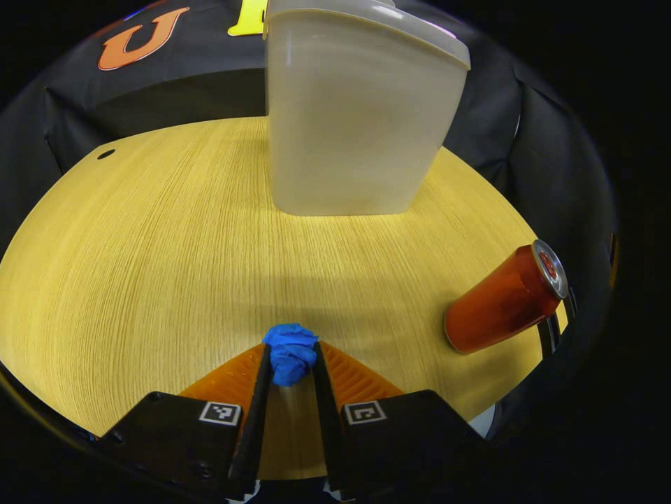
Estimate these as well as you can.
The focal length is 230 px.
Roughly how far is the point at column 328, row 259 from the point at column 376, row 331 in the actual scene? 83 mm
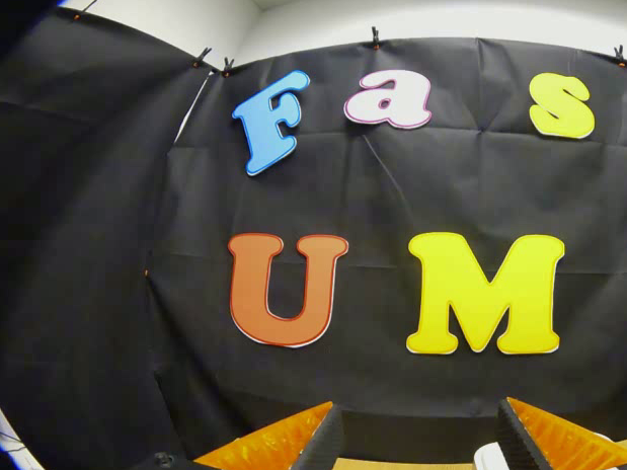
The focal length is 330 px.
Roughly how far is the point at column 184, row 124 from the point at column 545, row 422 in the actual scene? 1123 mm
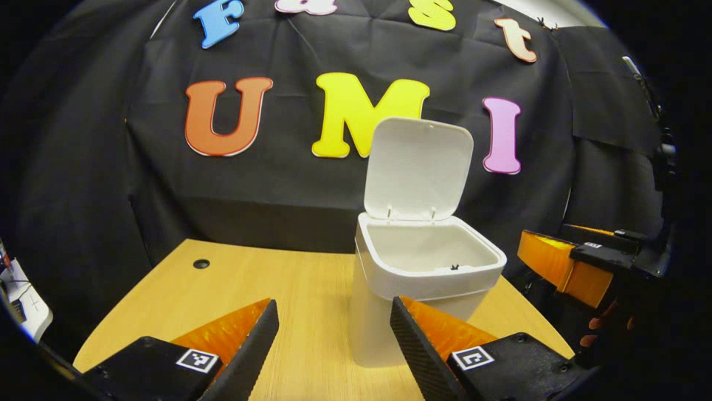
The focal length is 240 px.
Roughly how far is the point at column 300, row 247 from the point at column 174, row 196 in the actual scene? 502 mm
